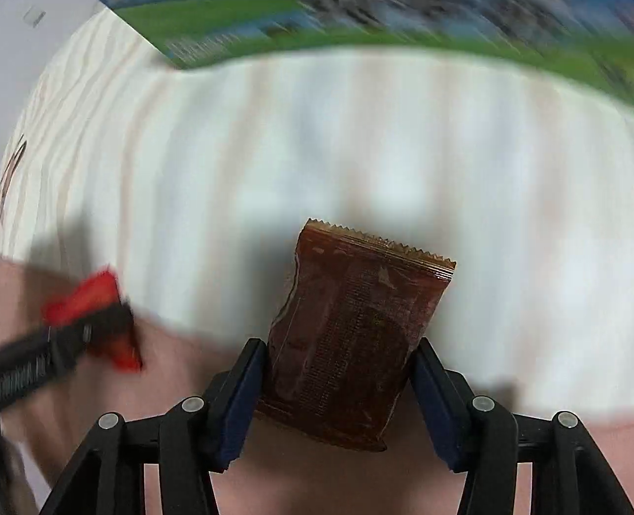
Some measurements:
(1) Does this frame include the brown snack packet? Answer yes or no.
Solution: yes
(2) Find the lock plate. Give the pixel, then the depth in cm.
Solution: I'd need a view that shows the lock plate, and this one doesn't.
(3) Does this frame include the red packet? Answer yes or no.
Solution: yes
